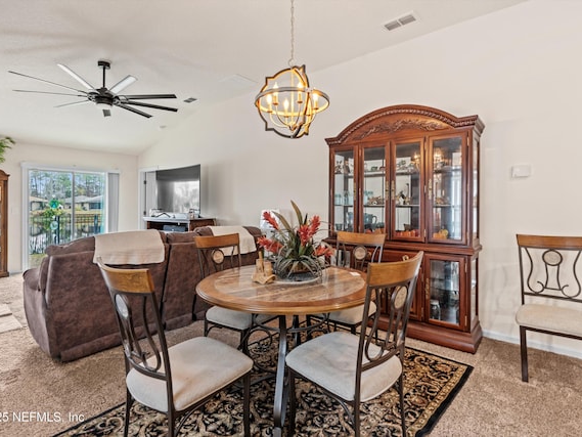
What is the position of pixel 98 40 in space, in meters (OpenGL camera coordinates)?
(-2.09, 1.94, -3.53)

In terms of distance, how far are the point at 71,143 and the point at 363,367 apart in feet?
24.5

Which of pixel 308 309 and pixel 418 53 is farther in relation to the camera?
pixel 418 53

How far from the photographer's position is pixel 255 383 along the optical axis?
2.13 m

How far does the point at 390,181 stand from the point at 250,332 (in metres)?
1.98

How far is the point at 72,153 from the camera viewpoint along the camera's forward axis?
22.7 feet

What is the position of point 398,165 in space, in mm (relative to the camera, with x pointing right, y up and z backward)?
(1071, 530, -3158)

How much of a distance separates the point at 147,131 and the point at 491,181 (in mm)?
6295

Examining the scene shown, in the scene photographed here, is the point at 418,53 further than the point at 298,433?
Yes

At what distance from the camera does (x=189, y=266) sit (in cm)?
322

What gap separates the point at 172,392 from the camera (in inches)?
53.0

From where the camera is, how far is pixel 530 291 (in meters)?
2.74

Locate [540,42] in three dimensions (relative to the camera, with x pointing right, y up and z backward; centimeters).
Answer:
(216, 152, -271)

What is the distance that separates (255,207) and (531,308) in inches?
154

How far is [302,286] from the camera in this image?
6.33ft

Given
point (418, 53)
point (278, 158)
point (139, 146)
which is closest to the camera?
point (418, 53)

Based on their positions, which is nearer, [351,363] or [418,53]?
[351,363]

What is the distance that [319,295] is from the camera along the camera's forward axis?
5.64 feet

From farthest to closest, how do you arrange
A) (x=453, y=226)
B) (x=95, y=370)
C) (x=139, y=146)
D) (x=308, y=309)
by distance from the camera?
1. (x=139, y=146)
2. (x=453, y=226)
3. (x=95, y=370)
4. (x=308, y=309)

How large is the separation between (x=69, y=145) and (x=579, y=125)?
817 cm

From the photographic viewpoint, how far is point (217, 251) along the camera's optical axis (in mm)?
2713

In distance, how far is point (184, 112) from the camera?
620 centimetres

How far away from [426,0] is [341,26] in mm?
828
